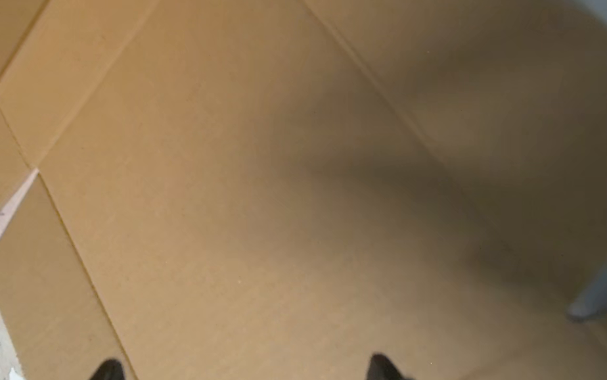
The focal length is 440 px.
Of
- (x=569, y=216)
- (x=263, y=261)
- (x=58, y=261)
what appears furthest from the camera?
(x=58, y=261)

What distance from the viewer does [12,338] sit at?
21.6 cm

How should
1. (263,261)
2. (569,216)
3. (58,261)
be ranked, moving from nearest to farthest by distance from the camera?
(569,216) → (263,261) → (58,261)

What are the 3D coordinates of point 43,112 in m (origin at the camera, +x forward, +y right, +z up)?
(0.193, -0.125, 0.034)

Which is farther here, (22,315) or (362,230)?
(22,315)

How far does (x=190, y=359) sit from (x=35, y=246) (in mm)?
98

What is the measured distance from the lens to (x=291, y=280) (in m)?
0.15

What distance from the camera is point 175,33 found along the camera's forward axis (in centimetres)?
16.1

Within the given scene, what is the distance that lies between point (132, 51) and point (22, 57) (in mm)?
74

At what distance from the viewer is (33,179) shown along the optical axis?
0.656 ft

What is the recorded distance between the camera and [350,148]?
141 mm

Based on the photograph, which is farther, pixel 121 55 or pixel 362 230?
pixel 121 55

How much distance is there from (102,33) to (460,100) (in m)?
0.14

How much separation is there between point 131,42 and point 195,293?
0.10m

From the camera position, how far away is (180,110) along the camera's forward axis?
16.3 cm

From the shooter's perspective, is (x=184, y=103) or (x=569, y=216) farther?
(x=184, y=103)

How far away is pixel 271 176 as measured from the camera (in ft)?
0.50

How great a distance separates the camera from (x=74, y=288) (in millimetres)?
195

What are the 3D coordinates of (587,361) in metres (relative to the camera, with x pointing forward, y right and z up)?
(0.127, 0.067, -0.037)

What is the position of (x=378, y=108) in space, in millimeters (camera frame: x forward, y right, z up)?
(137, 22, 23)

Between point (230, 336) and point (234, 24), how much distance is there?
0.341 ft

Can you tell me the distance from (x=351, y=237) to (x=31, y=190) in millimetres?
158

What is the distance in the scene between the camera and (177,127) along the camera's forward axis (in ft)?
0.54
